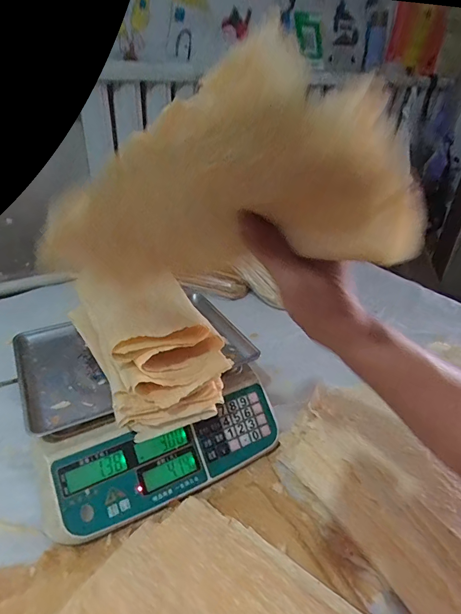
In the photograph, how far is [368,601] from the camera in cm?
40.4

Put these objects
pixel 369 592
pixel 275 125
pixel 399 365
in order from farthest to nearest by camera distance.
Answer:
1. pixel 369 592
2. pixel 399 365
3. pixel 275 125

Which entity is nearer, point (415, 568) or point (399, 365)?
point (399, 365)

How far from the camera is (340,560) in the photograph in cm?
43.2

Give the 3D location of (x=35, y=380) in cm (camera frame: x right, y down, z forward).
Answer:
(-27.9, 10.5, 53.0)

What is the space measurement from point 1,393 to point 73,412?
224mm

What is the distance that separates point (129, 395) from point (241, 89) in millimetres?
361

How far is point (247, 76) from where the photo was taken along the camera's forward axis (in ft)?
0.477

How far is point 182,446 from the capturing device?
19.81 inches

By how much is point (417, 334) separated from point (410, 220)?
798 millimetres

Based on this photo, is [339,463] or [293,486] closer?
[339,463]

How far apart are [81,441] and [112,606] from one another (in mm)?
177

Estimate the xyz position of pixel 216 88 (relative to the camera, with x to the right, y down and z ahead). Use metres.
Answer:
(-0.006, -0.092, 0.155)

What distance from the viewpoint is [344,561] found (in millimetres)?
433

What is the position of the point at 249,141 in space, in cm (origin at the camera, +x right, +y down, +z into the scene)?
(0.9, -7.5, 16.9)

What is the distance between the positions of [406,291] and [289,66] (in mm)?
942

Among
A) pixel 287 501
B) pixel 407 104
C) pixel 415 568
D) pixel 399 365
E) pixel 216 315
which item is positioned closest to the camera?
pixel 399 365

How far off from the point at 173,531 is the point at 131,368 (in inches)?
7.50

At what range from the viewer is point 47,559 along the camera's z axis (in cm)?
42.3

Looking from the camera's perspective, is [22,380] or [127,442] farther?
[22,380]

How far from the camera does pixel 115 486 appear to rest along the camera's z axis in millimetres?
459

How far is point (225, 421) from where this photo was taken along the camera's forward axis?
1.751 feet

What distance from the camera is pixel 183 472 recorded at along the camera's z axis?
0.492 metres
